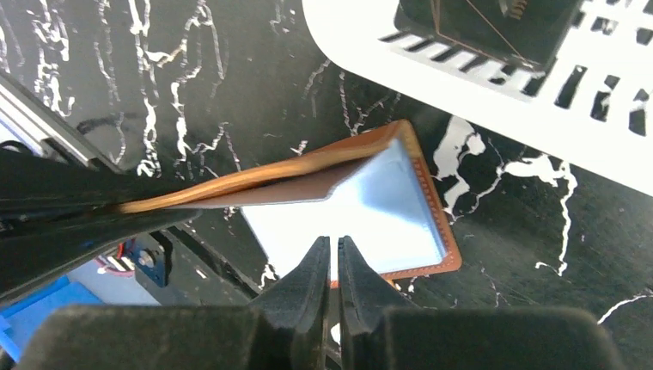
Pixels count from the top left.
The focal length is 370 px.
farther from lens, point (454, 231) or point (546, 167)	Point (454, 231)
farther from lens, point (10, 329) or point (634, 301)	Point (10, 329)
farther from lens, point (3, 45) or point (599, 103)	Point (3, 45)
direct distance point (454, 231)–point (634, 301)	7.2 centimeters
